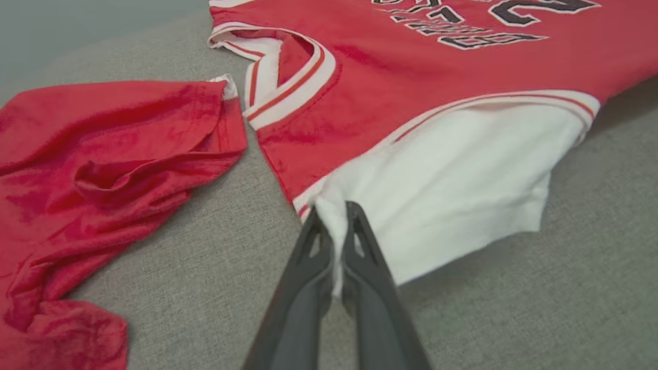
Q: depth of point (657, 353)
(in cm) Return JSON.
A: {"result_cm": 15.7}
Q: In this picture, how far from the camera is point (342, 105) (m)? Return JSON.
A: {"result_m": 0.239}
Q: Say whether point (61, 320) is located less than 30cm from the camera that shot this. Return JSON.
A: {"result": true}
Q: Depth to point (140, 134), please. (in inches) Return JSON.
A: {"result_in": 9.0}
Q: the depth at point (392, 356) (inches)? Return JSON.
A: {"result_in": 2.4}
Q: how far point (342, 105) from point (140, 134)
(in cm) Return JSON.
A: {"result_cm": 13.5}
